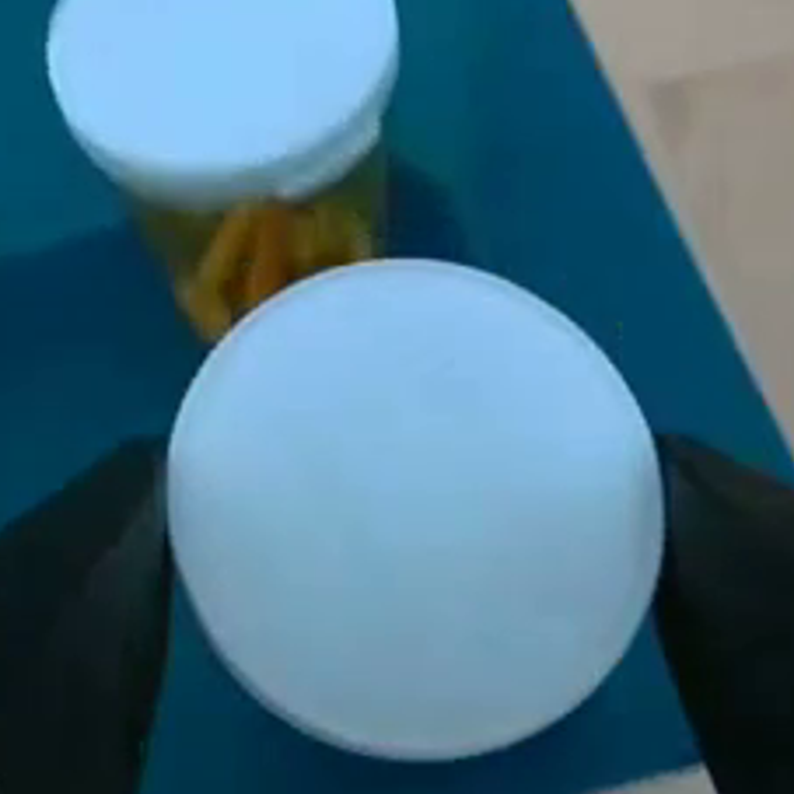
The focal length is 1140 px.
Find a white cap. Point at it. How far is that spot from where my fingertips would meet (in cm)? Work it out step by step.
Where the fingertips would meet: pixel (401, 477), depth ≈ 10.9 cm
White cap: pixel (414, 466), depth ≈ 10.0 cm
Forward = object depth - fingertip depth = 10.0 - 10.9 = -0.9 cm
Right of the fingertips ≈ 0.0 cm
Down from the fingertips ≈ -0.2 cm
Total distance = sqrt(forward^2 + right^2 + down^2) = sqrt((-0.9)^2 + 0.0^2 + (-0.2)^2) = 0.9 cm
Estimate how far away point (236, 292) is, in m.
0.16
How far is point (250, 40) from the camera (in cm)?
14.0
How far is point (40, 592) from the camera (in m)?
0.07
